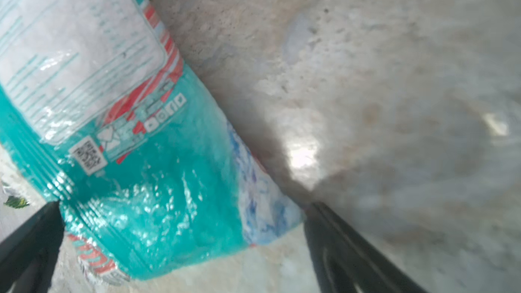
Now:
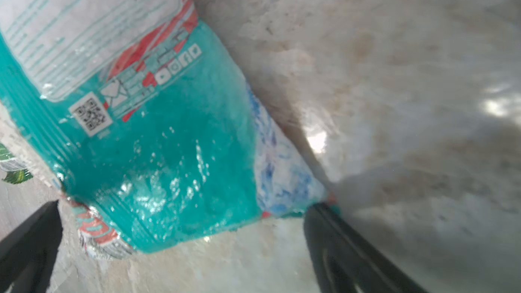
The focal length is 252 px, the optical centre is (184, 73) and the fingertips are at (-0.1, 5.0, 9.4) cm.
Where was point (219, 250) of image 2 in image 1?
[224, 284]
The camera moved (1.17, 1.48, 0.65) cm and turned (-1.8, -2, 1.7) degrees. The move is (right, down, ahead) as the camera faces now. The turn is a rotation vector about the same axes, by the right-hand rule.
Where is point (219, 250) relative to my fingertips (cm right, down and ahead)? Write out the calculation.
In image 1: (224, 284)
Lens distortion: small, but non-square pixels can throw off triangulation
Depth by eye ≈ 13.5 cm
Right of the camera ≈ 1.9 cm
Down from the camera ≈ 8.9 cm
Offset = (right, down, depth) − fingertips = (1.9, 8.9, 13.5) − (-0.1, 5.0, 9.4) = (2.0, 3.9, 4.1) cm
Is that point where the fingertips would close? no
